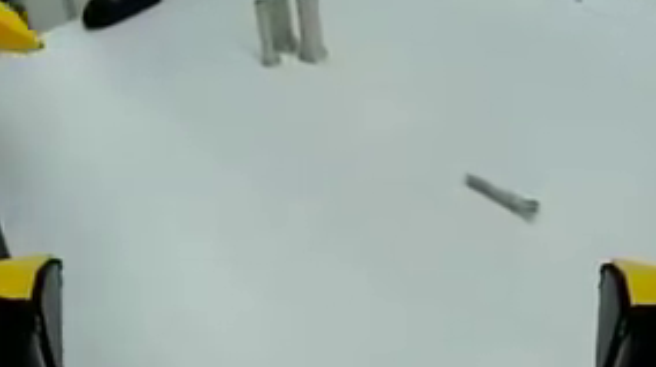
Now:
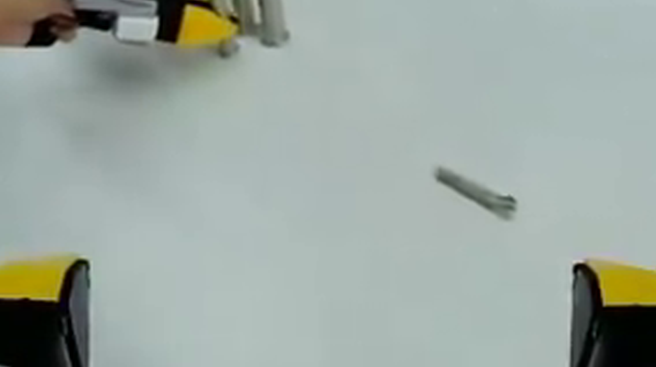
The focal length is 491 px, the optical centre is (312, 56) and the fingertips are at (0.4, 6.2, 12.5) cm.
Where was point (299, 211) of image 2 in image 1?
[338, 213]
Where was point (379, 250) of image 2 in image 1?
[414, 249]
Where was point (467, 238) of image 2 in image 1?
[493, 242]
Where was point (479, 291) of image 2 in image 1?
[505, 288]
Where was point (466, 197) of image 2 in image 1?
[494, 201]
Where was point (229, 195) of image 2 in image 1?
[272, 197]
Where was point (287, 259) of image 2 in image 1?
[328, 256]
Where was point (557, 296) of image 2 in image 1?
[581, 298]
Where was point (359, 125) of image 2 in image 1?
[392, 136]
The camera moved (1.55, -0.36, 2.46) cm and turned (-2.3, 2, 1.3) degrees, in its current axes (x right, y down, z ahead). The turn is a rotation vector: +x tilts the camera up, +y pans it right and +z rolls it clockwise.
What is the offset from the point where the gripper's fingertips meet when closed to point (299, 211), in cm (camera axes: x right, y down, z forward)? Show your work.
Match in image 1: (338, 213)
Lens distortion: too large to triangulate
Estimated depth ≈ 26.4 cm
Right of the camera ≈ -0.7 cm
Down from the camera ≈ 8.6 cm
From the fingertips = (right, down, depth) − fingertips = (-0.7, 8.6, 26.4) − (0.4, 6.2, 12.5) = (-1.1, 2.4, 13.9) cm
Would closing now pinch that exact spot? no
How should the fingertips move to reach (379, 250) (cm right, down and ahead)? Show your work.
Match in image 1: (414, 249)
Lens distortion: too large to triangulate
Estimated depth ≈ 23.6 cm
Right of the camera ≈ 3.5 cm
Down from the camera ≈ 9.9 cm
From the fingertips = (right, down, depth) − fingertips = (3.5, 9.9, 23.6) − (0.4, 6.2, 12.5) = (3.1, 3.7, 11.1) cm
Would closing now pinch that exact spot? no
